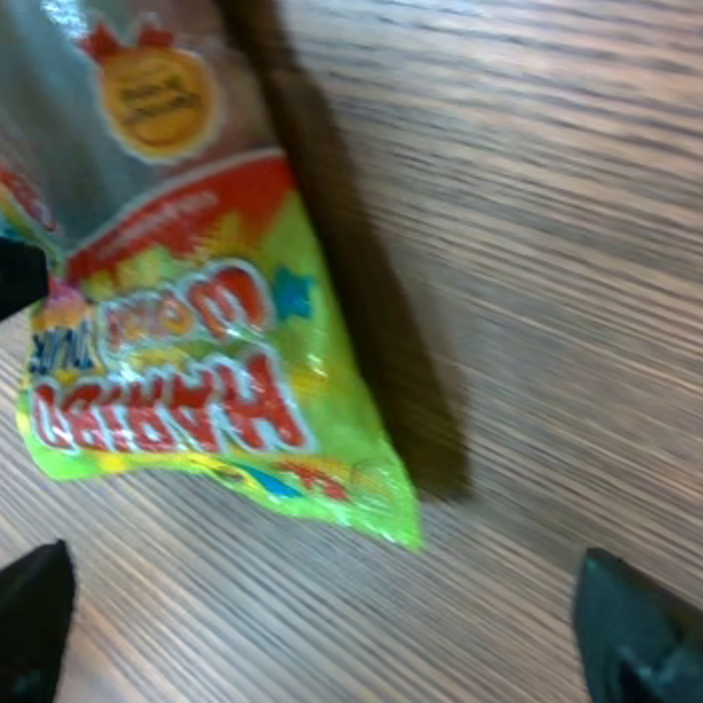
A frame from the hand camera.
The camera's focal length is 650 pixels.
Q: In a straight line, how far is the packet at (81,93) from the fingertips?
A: 12 cm.
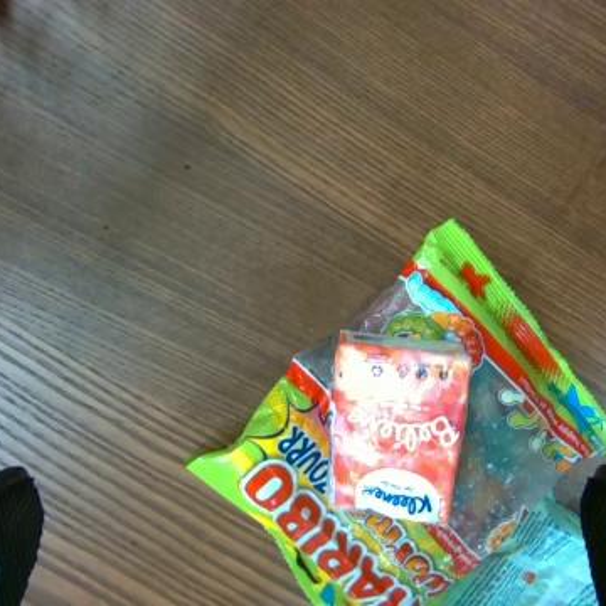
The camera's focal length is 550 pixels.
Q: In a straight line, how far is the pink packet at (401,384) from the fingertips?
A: 12 cm.
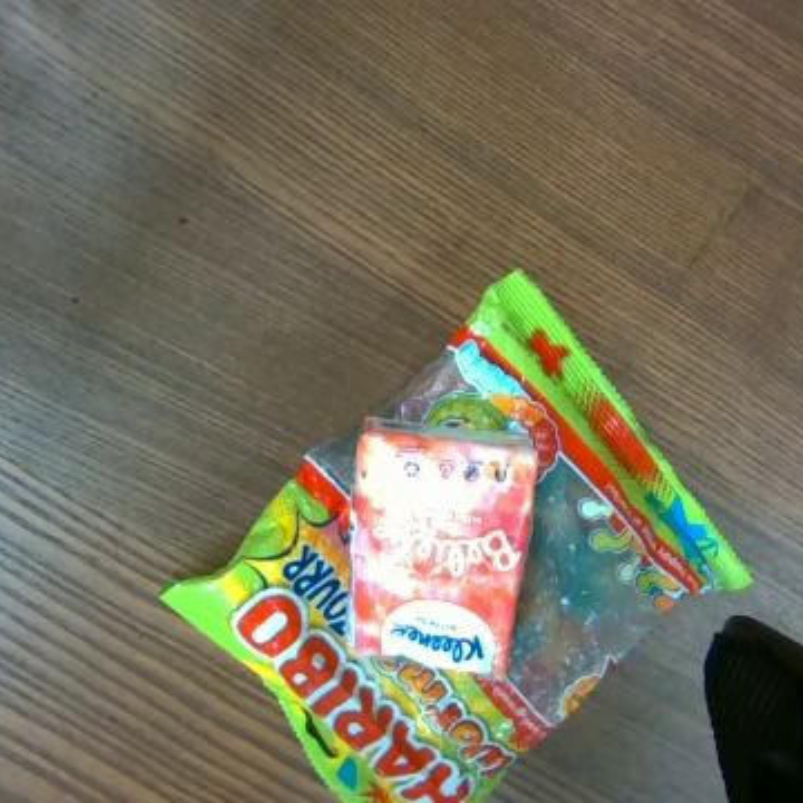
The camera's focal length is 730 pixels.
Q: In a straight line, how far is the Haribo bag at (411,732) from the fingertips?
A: 17 cm.
